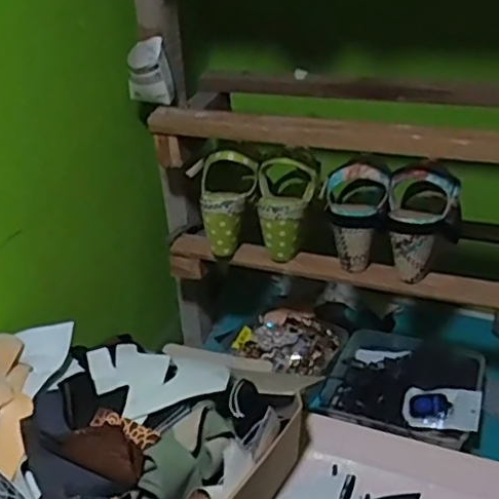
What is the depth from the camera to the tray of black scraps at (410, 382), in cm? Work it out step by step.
Opposite edges: (322, 382), (480, 424)
True size across the line of sight: about 23.4 cm
Size in pixels = sqrt((480 - 322)^2 + (424 - 382)^2) = 163 px
Focal length: about 660 px
Depth = focal length * true size / size in pixels = 660 * 23.4 / 163 = 94.7 cm
